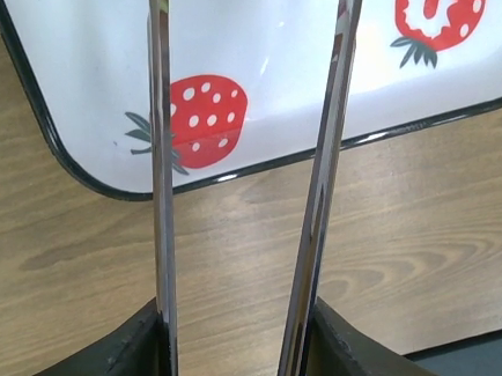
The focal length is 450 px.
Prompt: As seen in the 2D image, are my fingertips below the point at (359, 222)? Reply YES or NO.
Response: YES.

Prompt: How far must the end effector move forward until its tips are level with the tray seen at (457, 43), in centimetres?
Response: Around 14.8 cm forward.

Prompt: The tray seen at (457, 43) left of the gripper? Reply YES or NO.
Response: NO.

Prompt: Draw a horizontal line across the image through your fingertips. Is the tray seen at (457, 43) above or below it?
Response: In the image, the tray seen at (457, 43) is above the fingertips.

